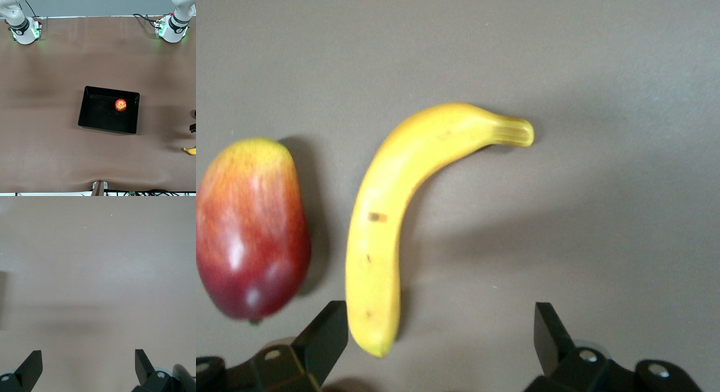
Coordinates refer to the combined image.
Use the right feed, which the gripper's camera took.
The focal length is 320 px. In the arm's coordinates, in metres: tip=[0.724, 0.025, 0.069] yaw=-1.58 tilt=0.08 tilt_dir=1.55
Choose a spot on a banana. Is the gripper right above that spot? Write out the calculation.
Banana: pixel (376, 237)
Spot straight below the gripper: (454, 275)
Offset right in the picture ≈ -0.044 m
Offset up in the picture ≈ 0.037 m
Picture right, in the arm's axes = (cos(yaw), sin(yaw)) = (cos(-1.58), sin(-1.58)) = (-0.009, -1.000)
Picture up, in the arm's axes = (-sin(yaw), cos(yaw)) = (1.000, -0.009)
Move = offset right × picture right + offset up × picture up = -0.044 × (-0.009, -1.000) + 0.037 × (1.000, -0.009) = (0.037, 0.044) m
Goal = tip + move = (0.724, 0.025) + (0.037, 0.044) = (0.761, 0.069) m
Distance to move = √(0.037² + 0.044²) = 0.057 m
Lined up (within 0.02 m)? 0.057 ≥ 0.02, so no
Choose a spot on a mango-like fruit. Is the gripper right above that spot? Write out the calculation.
Mango-like fruit: pixel (249, 228)
Spot straight below the gripper: (454, 275)
Offset right in the picture ≈ -0.117 m
Offset up in the picture ≈ 0.044 m
Picture right, in the arm's axes = (cos(yaw), sin(yaw)) = (cos(-1.58), sin(-1.58)) = (-0.009, -1.000)
Picture up, in the arm's axes = (-sin(yaw), cos(yaw)) = (1.000, -0.009)
Move = offset right × picture right + offset up × picture up = -0.117 × (-0.009, -1.000) + 0.044 × (1.000, -0.009) = (0.045, 0.117) m
Goal = tip + move = (0.724, 0.025) + (0.045, 0.117) = (0.769, 0.142) m
Distance to move = √(0.045² + 0.117²) = 0.125 m
Lined up (within 0.02 m)? 0.125 ≥ 0.02, so no
